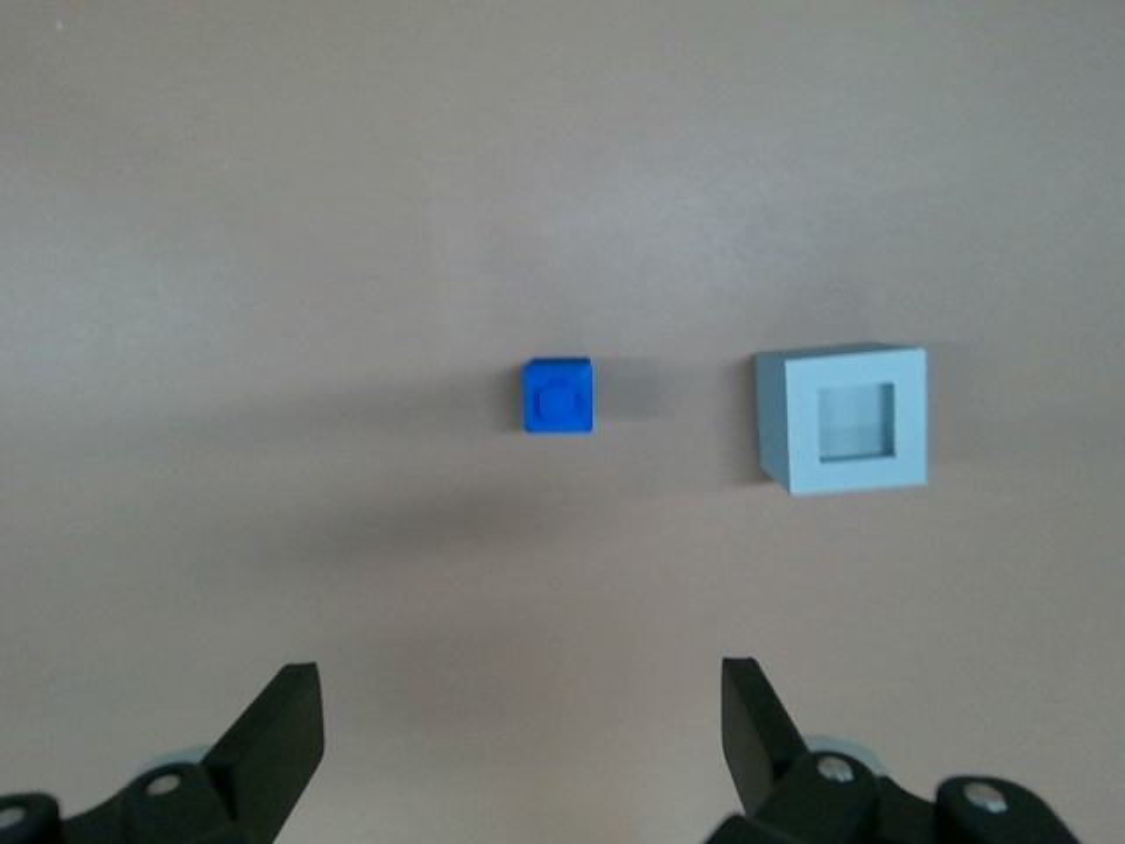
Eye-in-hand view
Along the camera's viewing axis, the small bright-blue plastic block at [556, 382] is 44.9 cm out.
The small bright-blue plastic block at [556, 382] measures 4.5 cm across.
